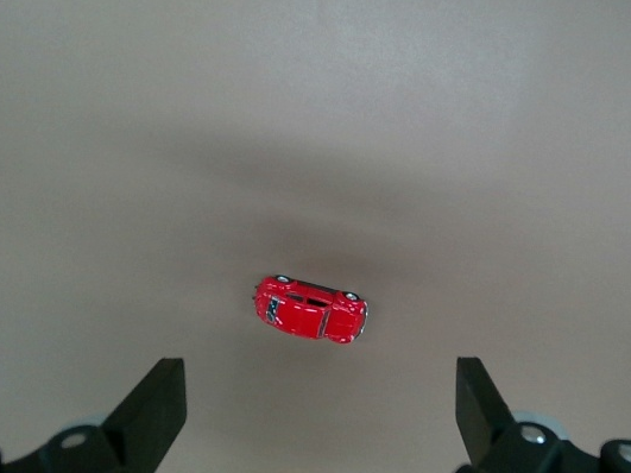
The side offset from the fingertips to the red beetle toy at [310, 308] works out to 2 centimeters to the left.
The axial distance from the jaws to the red beetle toy at [310, 308] is 20 centimeters.
